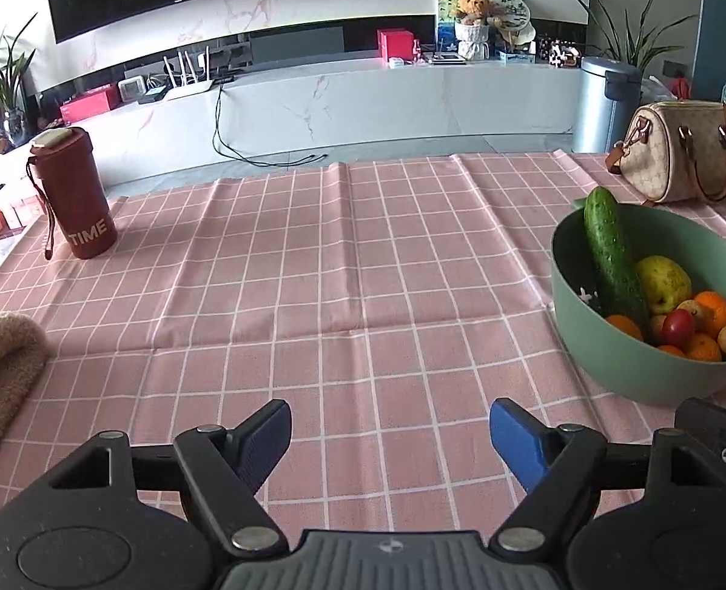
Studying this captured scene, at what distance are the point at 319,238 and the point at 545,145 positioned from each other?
150.2 centimetres

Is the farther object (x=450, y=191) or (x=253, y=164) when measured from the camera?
(x=253, y=164)

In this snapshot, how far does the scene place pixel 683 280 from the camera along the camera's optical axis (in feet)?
0.978

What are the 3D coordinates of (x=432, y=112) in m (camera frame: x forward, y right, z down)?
(1.668, 0.265, -0.720)

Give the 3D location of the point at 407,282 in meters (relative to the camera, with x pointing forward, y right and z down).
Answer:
(0.409, 0.040, -0.012)

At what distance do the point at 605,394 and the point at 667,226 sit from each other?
17.3cm

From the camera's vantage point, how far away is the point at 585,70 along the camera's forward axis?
4.446 feet

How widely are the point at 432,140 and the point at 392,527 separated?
65.88 inches

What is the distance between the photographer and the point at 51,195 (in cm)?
43.4

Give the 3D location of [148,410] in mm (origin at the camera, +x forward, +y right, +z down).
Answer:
(316, -167, 88)

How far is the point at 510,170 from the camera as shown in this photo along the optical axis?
580 mm

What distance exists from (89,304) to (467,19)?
174.7 cm

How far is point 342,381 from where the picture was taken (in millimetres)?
328

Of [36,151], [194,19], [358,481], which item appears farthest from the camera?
[194,19]

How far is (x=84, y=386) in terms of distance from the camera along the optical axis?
1.100ft

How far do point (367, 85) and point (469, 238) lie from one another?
134.0 cm

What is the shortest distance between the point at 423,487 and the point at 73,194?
0.486m

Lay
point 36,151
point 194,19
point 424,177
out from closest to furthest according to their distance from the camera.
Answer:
point 36,151 < point 424,177 < point 194,19

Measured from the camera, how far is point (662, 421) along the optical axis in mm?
266

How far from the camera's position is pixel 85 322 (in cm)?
40.0

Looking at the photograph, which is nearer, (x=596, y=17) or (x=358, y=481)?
(x=358, y=481)

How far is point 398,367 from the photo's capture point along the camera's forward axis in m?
0.334

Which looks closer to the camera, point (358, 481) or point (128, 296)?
point (358, 481)
